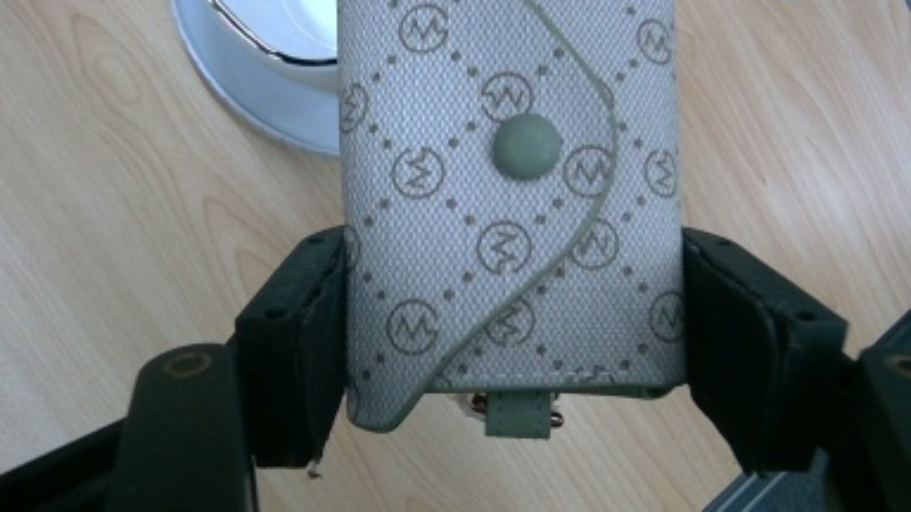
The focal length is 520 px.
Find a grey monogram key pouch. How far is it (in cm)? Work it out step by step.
Position in the image: (511, 157)
Edge pixels: (345, 187), (677, 180)
Apparent span = sqrt((677 - 345)^2 + (187 - 180)^2) = 332 px
Actual span ≈ 5.0 cm
Depth = focal length * actual span / apparent span = 520 * 5.0 / 332 = 7.8 cm
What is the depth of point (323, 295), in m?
0.070
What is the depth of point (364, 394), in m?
0.074
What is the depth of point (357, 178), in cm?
7.5
